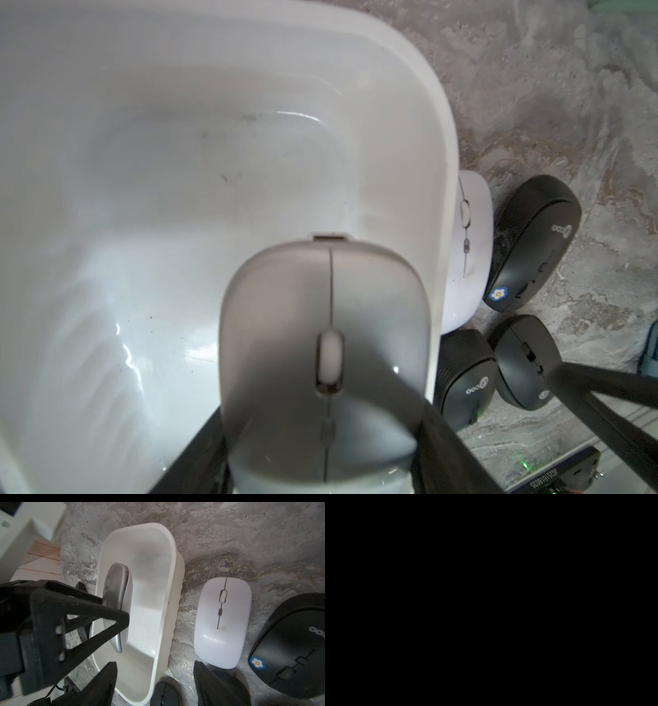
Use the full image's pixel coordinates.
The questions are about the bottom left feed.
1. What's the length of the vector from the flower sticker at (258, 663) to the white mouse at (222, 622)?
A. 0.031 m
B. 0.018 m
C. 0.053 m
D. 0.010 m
C
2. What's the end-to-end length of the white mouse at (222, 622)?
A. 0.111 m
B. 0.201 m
A
